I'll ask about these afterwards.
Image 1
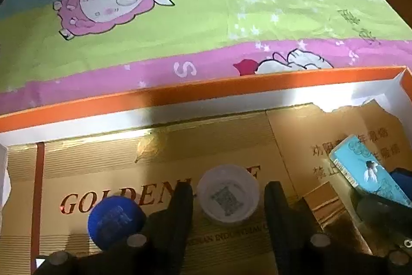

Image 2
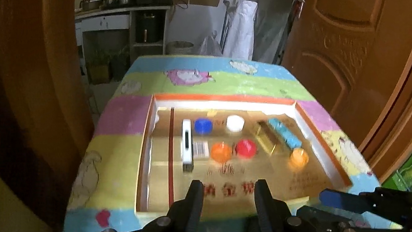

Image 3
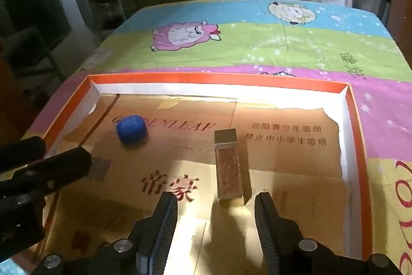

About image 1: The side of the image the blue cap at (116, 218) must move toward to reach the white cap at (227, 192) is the right.
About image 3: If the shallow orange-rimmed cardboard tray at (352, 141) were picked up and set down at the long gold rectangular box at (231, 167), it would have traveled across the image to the left.
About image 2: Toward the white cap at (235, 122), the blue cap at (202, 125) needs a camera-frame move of 5.3 cm right, 0.6 cm up and 2.4 cm forward.
